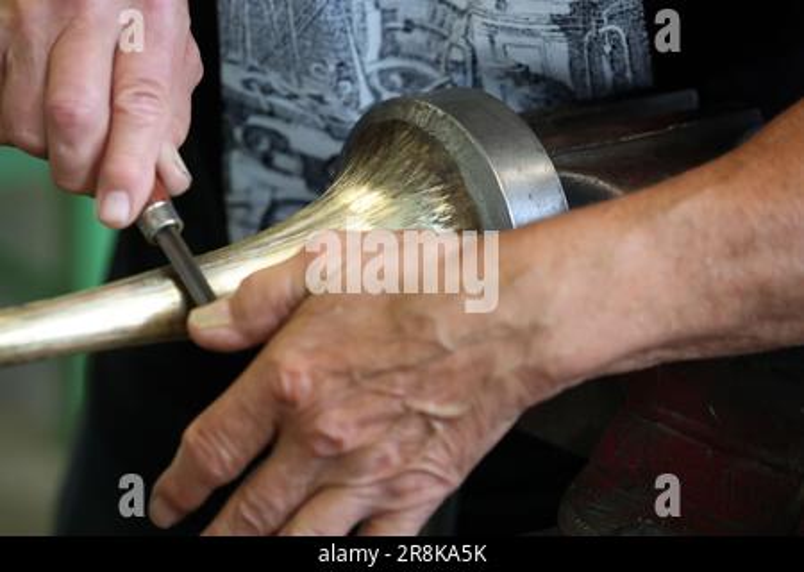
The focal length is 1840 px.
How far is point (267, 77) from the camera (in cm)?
98.8
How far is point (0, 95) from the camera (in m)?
0.854
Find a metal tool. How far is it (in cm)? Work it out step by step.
Location: (174, 245)
Endpoints: (156, 185), (204, 304)
Span in pixels = sqrt((204 - 156)^2 + (304 - 185)^2) = 128 px
Actual span: about 5.5 cm
Distance from the camera = focal length * actual span / span in pixels = 1840 * 5.5 / 128 = 79.1 cm
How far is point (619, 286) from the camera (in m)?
0.725
